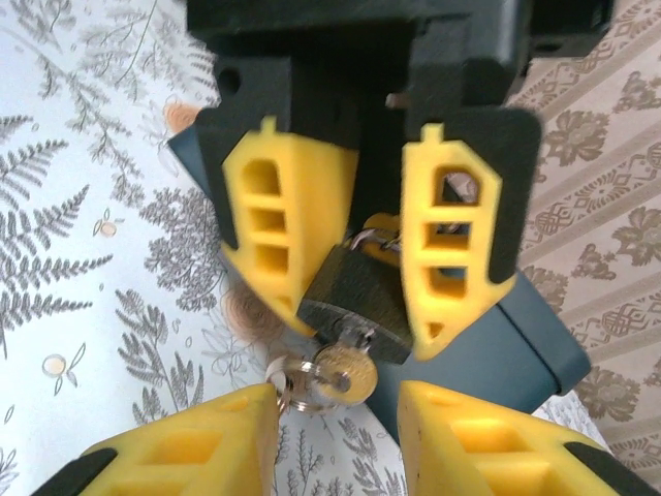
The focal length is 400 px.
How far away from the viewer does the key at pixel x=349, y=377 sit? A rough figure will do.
10 centimetres
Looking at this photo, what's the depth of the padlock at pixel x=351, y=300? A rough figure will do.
11 centimetres
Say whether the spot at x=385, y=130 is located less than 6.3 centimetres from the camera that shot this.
No
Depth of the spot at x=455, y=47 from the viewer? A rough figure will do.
7 centimetres
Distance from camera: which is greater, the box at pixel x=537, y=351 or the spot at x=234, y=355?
The spot at x=234, y=355
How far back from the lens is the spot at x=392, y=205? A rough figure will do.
14 centimetres
